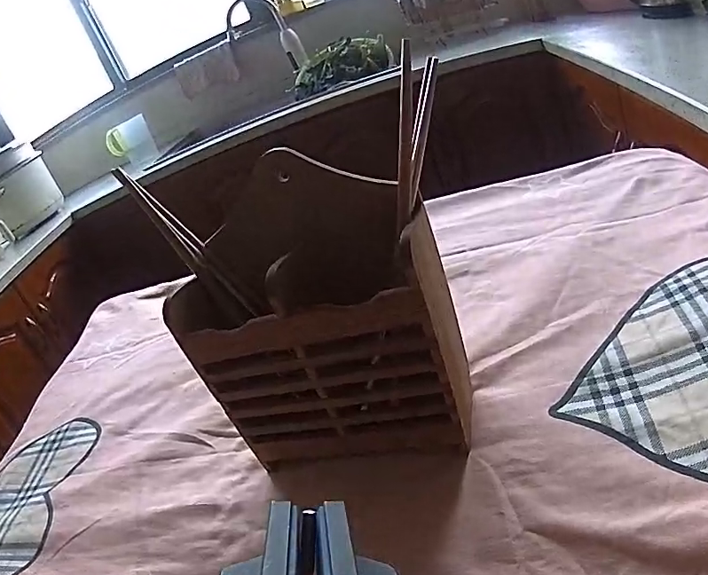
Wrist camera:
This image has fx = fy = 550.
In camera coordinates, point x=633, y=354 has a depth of 32.3 centimetres.
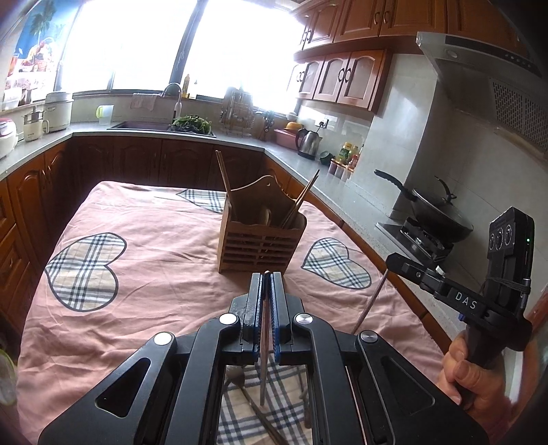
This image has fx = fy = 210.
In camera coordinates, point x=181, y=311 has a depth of 29.4 centimetres.
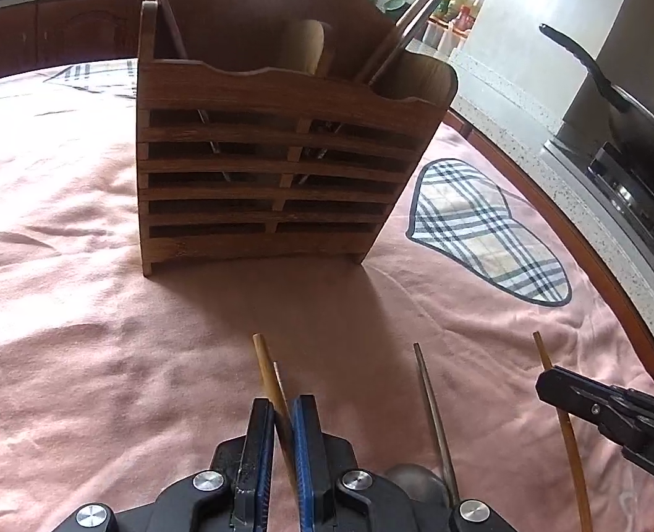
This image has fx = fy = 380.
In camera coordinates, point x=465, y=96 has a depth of 54.9 centimetres.
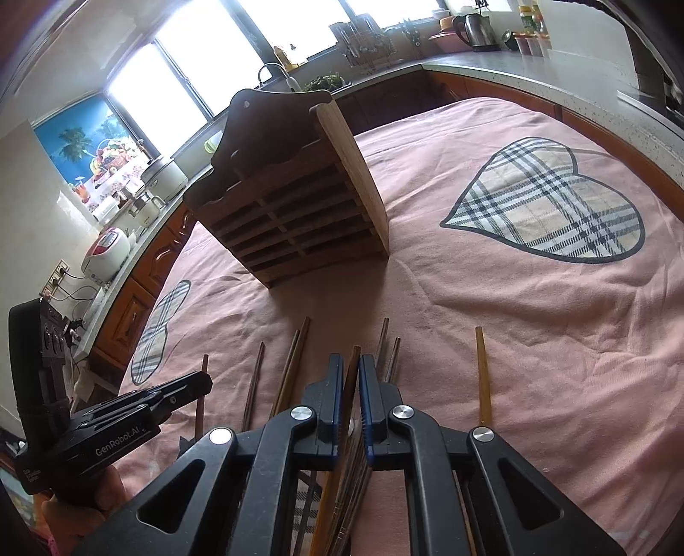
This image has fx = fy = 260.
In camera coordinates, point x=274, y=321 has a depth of 24.0 centimetres.
